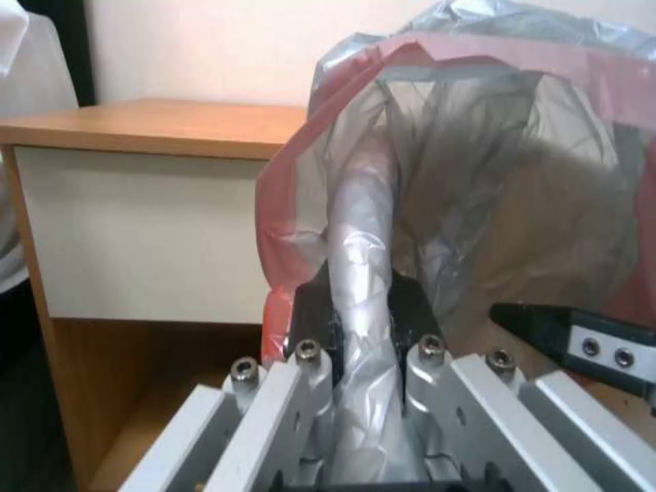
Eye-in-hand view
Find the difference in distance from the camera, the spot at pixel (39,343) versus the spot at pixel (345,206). Taking the spot at pixel (345,206) as the reference, the spot at pixel (39,343) is farther away by 394 mm.
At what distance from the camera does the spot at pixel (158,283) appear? Relative to the camera, the spot at pixel (158,283) sits at a depth of 380 mm.
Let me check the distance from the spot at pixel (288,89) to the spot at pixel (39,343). A straight line from the spot at pixel (288,89) to the spot at pixel (39,343) would be 524 mm long.
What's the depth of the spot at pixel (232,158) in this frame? From where the picture was taken, the spot at pixel (232,158) is about 343 mm away.
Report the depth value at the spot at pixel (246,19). The depth of the spot at pixel (246,19) is 595 mm.
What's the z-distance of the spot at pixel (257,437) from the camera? The spot at pixel (257,437) has a depth from the camera of 72 mm.
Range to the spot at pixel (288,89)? The camera is separated from the spot at pixel (288,89) by 632 mm.
